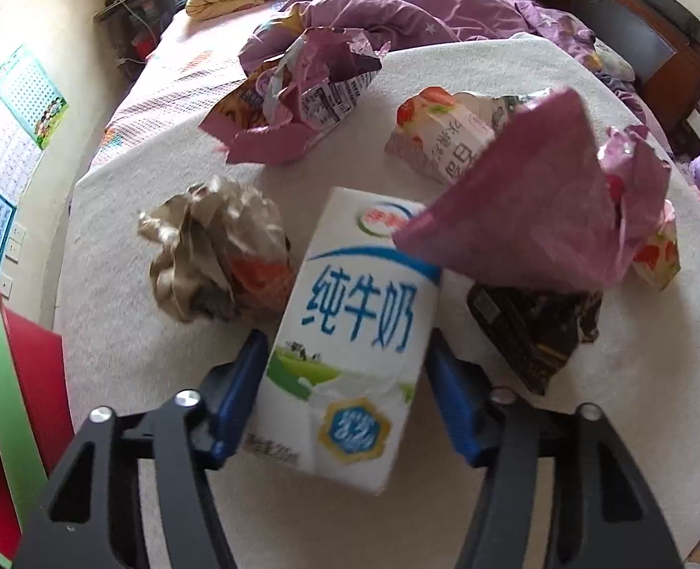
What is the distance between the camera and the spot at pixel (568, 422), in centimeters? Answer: About 6.9 cm.
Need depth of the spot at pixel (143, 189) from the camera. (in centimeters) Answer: About 18.6 cm.
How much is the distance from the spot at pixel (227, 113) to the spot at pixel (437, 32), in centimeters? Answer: About 57.1 cm.
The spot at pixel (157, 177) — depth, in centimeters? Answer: About 18.9 cm.
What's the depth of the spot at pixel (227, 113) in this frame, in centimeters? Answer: About 14.8 cm.
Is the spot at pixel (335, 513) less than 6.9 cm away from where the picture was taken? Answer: No.
